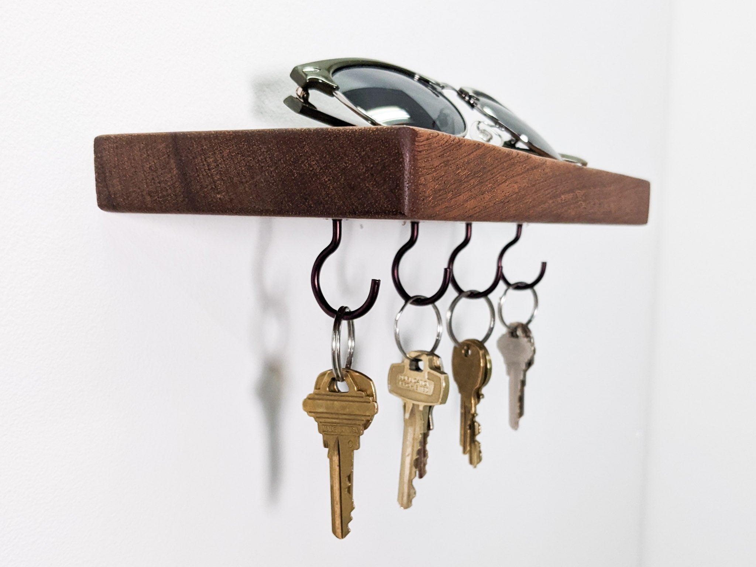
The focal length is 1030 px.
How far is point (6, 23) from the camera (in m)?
0.304
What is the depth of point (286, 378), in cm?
39.7
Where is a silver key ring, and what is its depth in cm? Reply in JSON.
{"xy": [338, 343], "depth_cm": 34.8}
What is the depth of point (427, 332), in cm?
47.3
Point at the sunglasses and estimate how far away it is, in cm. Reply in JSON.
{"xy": [411, 102], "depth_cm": 34.5}
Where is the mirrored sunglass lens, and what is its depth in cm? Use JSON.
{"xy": [398, 100], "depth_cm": 34.0}
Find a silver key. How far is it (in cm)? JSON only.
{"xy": [517, 366], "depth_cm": 47.4}
